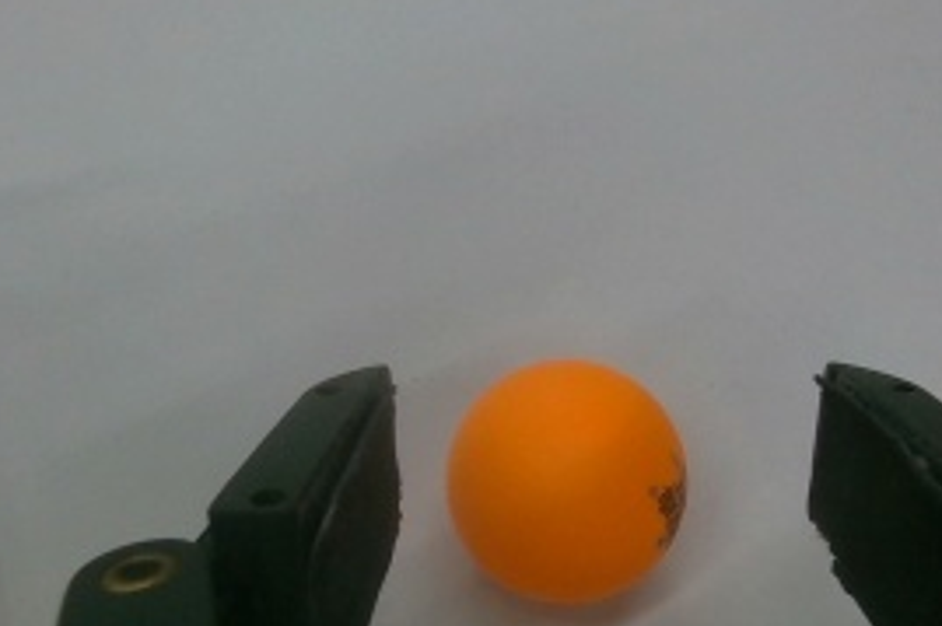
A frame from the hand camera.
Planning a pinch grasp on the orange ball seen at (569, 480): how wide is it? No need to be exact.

Roughly 4 cm

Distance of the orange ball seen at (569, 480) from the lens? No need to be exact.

Roughly 11 cm

